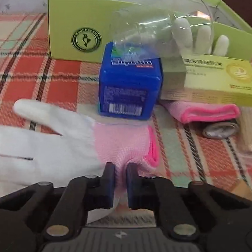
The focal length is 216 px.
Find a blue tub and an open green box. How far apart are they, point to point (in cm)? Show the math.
Blue tub: at (130, 90), depth ≈ 18.3 cm
Open green box: at (95, 35), depth ≈ 23.6 cm
Offset in the image plane ≈ 8.0 cm
Depth offset = 23.6 − 18.3 = 5.3 cm
Straight-line distance = √(offset in the image plane² + depth offset²) = √(8.0² + 5.3²) = 9.6 cm
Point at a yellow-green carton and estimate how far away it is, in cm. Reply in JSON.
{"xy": [217, 84], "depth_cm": 20.5}
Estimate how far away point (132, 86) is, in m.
0.18
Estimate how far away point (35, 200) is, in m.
0.08
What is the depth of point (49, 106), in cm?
18.9
